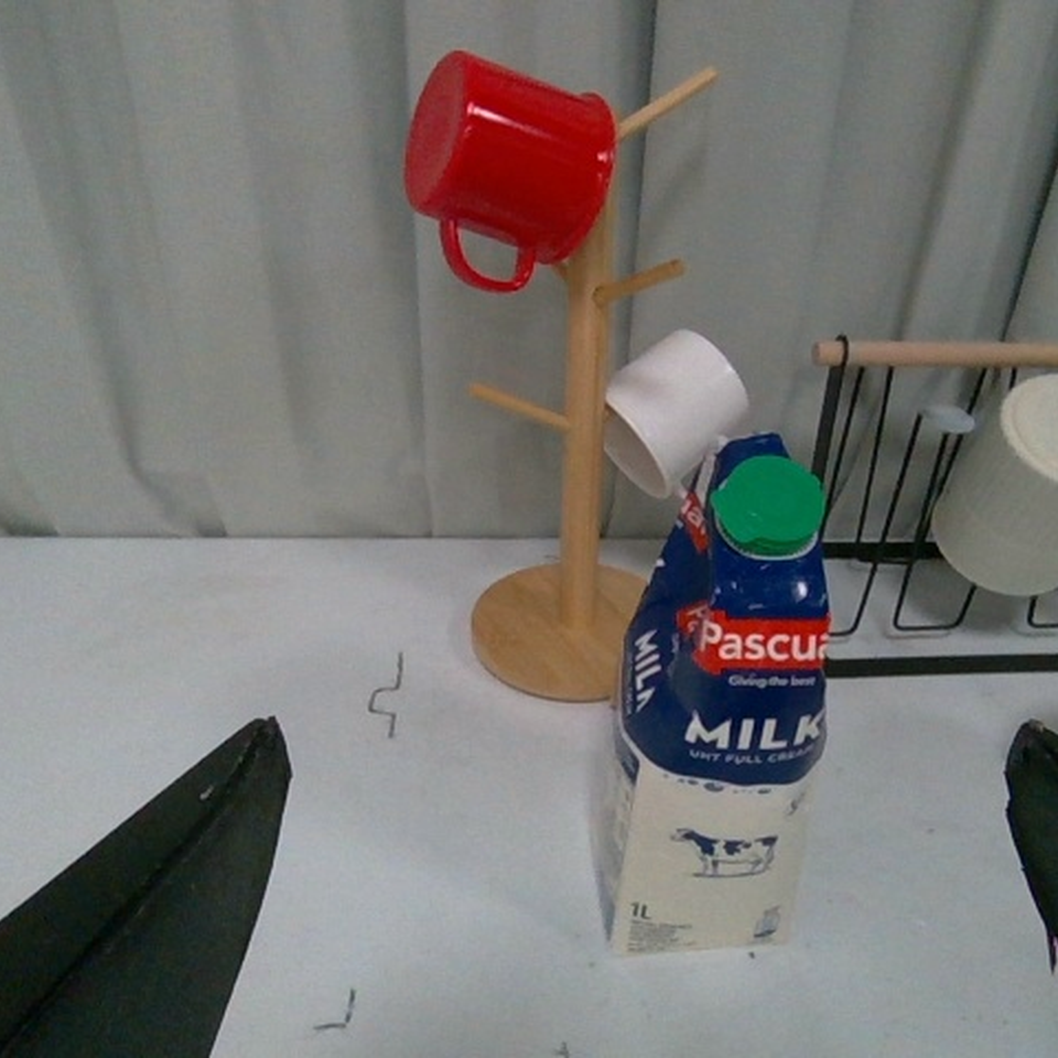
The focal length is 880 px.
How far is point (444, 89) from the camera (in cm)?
35.8
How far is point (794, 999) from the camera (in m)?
0.34
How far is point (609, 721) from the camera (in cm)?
47.5
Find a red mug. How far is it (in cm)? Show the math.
Location: (510, 155)
Endpoints: (407, 148), (597, 211)
Apparent span = √((597 − 407)² + (211 − 148)²) = 200 px
Real span ≈ 8.7 cm
Depth = focal length × real span / apparent span = 880 × 8.7 / 200 = 38.3 cm
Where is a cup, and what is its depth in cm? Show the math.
Location: (675, 397)
Endpoints: (615, 463), (721, 353)
Apparent span = √((721 − 615)² + (463 − 353)²) = 153 px
Real span ≈ 8.5 cm
Depth = focal length × real span / apparent span = 880 × 8.5 / 153 = 48.9 cm
